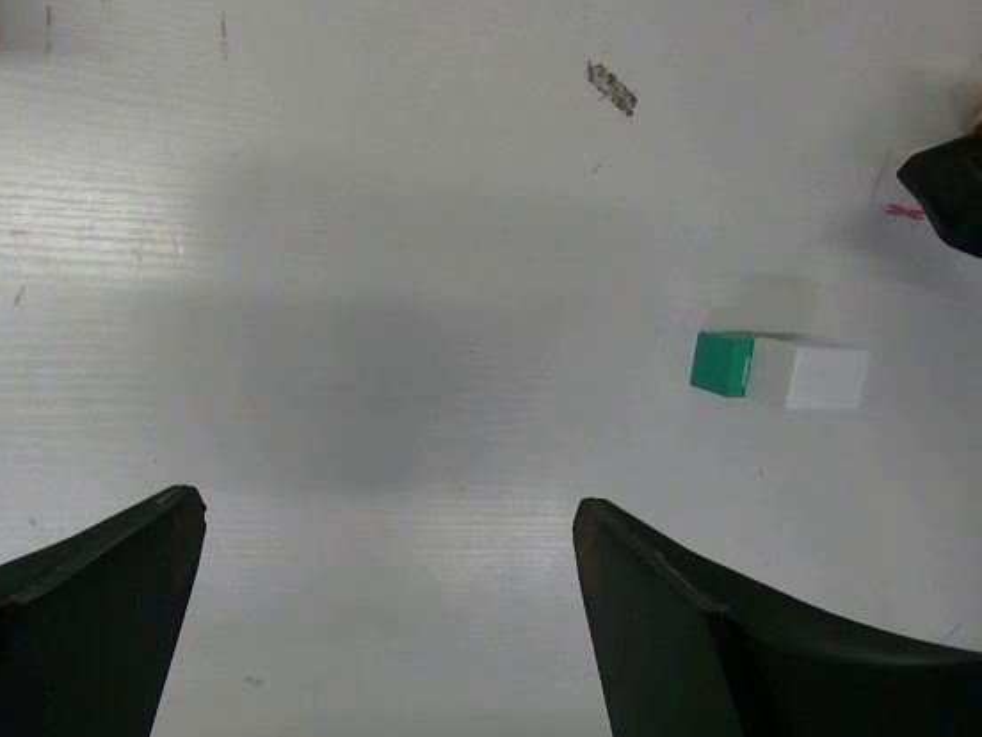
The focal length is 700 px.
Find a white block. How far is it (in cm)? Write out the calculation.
Position in the image: (797, 371)
Edge pixels: (751, 364), (864, 386)
Size in pixels = sqrt((864 - 751)^2 + (386 - 364)^2) = 115 px
True size ≈ 5.3 cm
Depth = focal length * true size / size in pixels = 700 * 5.3 / 115 = 32.3 cm
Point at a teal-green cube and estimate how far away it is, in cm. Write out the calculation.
Position in the image: (723, 353)
Edge pixels: (716, 395), (727, 333)
Size in pixels = sqrt((727 - 716)^2 + (395 - 333)^2) = 63 px
True size ≈ 3.2 cm
Depth = focal length * true size / size in pixels = 700 * 3.2 / 63 = 35.6 cm
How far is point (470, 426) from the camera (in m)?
0.35
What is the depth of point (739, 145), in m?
0.35
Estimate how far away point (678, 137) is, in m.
0.34
